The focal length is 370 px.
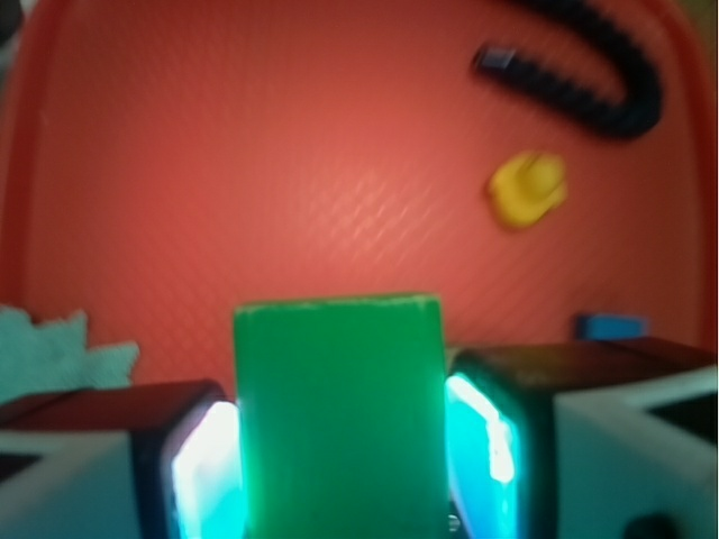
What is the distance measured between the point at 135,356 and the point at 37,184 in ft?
0.336

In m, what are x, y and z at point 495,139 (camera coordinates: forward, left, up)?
(0.173, -0.074, 0.064)

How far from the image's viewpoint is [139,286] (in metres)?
0.172

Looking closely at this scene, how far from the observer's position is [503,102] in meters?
0.175

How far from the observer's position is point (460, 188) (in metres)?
0.171

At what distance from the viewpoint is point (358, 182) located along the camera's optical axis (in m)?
0.172

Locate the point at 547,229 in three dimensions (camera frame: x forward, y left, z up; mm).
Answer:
(169, -96, 21)

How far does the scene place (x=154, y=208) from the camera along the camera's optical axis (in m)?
0.173

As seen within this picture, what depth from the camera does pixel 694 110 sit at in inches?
6.88

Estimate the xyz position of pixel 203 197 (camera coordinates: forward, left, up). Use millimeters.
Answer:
(173, 65, 37)

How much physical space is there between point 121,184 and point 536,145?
20.2cm

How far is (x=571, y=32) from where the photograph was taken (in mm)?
179

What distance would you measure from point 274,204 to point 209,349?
2.92 inches

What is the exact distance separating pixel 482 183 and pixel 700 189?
0.395 feet

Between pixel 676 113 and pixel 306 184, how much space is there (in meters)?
0.199

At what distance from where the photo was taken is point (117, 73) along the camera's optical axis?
179 millimetres

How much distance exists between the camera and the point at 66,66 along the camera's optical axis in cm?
18.0

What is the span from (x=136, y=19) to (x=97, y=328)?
6.35 inches
